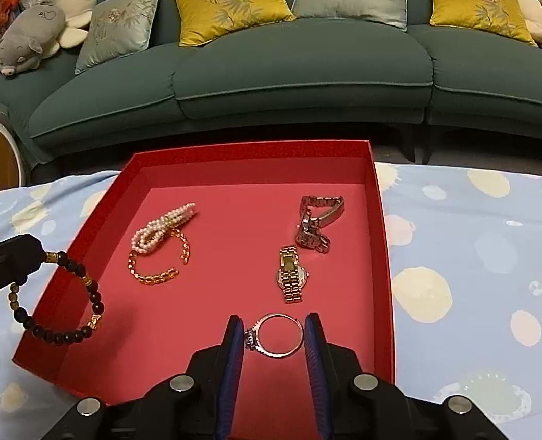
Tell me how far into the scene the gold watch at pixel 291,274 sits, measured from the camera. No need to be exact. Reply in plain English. Measured from the camera, the gold watch at pixel 291,274 is 9 in away.
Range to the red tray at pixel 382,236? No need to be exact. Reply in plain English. The distance between the lens and the red tray at pixel 382,236 is 7 in.
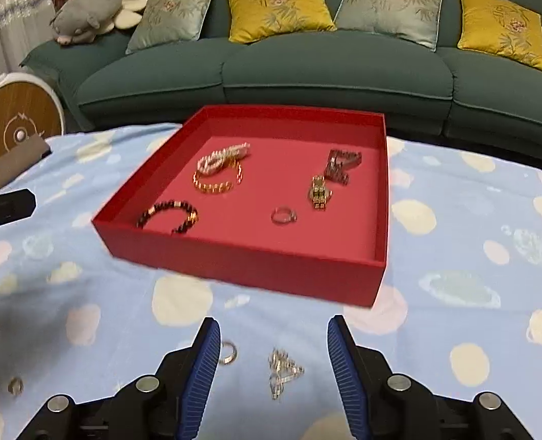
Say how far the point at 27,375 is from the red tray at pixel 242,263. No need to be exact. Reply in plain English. The real-world distance between the point at 27,375 and the red tray at pixel 242,263 is approximately 9 in.
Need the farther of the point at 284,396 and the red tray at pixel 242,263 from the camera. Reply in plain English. Checking the point at 284,396 against the red tray at pixel 242,263, the farther from the camera turns out to be the red tray at pixel 242,263.
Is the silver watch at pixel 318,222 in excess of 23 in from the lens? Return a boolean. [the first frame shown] False
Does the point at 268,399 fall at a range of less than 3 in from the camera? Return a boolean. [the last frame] False
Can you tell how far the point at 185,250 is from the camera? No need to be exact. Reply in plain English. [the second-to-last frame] The point at 185,250 is at a depth of 10 in.
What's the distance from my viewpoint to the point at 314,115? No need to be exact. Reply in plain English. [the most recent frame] From where the picture was taken, the point at 314,115 is about 15 in away.
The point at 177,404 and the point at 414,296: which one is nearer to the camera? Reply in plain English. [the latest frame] Of the point at 177,404 and the point at 414,296, the shallower in depth is the point at 177,404.
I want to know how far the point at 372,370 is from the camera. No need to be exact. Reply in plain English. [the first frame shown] The depth at the point at 372,370 is 7 in.
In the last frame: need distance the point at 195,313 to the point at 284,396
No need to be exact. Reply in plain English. The point at 195,313 and the point at 284,396 sit about 4 in from each other.
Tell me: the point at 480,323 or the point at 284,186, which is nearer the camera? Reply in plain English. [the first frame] Looking at the point at 480,323 and the point at 284,186, the camera sits closer to the point at 480,323.
